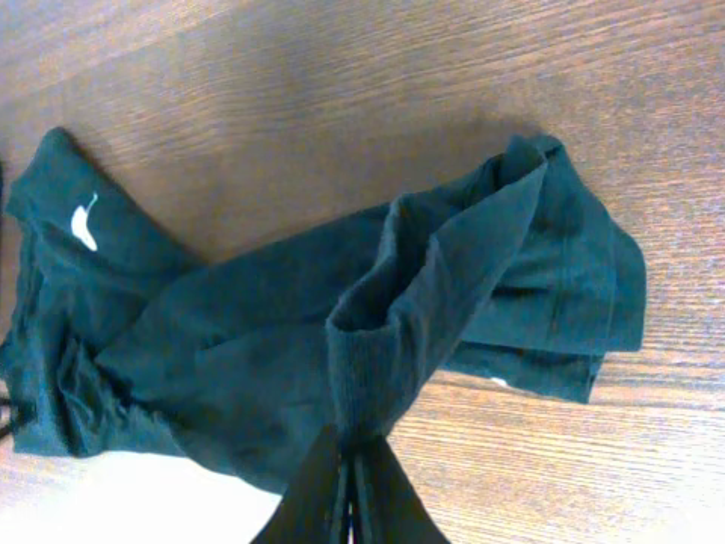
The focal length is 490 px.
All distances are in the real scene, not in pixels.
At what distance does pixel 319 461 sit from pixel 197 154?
0.343 meters

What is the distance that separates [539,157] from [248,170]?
200 millimetres

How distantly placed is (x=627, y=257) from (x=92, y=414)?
389 millimetres

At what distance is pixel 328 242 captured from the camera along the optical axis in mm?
301

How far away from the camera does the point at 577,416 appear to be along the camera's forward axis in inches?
9.51

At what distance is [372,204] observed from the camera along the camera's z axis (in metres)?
0.301

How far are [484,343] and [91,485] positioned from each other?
358 millimetres

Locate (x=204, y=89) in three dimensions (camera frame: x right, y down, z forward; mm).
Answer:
(-122, -141, 374)

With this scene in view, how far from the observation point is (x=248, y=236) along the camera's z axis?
1.129 feet

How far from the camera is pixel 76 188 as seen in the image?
410mm

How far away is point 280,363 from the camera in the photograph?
314mm

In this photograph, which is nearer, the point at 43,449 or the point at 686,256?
the point at 686,256

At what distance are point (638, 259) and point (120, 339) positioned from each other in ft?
1.179

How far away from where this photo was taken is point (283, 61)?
0.340 metres

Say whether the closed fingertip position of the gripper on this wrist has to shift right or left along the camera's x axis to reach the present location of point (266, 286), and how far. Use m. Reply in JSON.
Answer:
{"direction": "left", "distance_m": 0.060}

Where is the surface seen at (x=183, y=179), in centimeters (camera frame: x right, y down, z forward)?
(-14.0, -7.3, 37.8)

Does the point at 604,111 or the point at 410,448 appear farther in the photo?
the point at 410,448

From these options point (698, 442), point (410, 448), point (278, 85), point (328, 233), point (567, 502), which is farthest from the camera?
point (278, 85)

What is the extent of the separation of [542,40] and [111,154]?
35.6 centimetres

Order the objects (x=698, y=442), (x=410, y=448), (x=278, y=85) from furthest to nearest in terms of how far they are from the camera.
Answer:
(x=278, y=85) > (x=410, y=448) > (x=698, y=442)

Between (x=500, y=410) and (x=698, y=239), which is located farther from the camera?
(x=500, y=410)

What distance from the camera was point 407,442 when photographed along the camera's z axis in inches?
11.03

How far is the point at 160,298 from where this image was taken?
1.171 ft

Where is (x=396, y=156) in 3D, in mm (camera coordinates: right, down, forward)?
(20, -70, 296)

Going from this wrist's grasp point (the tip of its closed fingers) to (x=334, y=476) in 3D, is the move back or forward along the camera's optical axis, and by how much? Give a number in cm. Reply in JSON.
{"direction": "back", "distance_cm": 2.4}

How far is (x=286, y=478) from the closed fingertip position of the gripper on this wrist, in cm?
23.7

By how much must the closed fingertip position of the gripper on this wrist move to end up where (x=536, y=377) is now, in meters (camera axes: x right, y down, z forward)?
(0.089, 0.018, 0.150)
